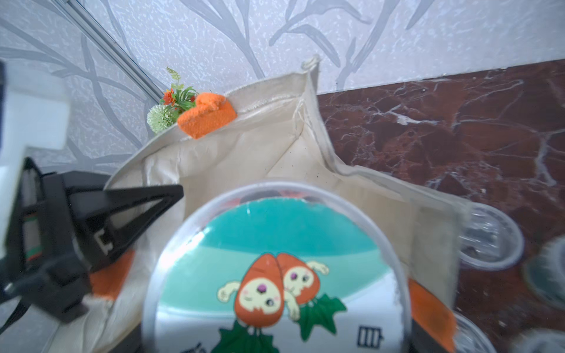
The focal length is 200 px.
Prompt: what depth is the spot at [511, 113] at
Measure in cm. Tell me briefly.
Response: Roughly 32.5 cm from the viewpoint.

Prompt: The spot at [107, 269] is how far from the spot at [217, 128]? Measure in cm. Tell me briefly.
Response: Straight line: 14.3 cm.

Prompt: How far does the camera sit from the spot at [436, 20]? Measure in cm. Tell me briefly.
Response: Approximately 35.8 cm.

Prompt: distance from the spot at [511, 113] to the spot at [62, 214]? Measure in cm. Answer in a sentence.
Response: It's about 57.0 cm.

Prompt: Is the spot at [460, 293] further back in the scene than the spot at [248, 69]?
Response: no

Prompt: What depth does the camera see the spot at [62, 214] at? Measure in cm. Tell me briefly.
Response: 12.4 cm from the camera.

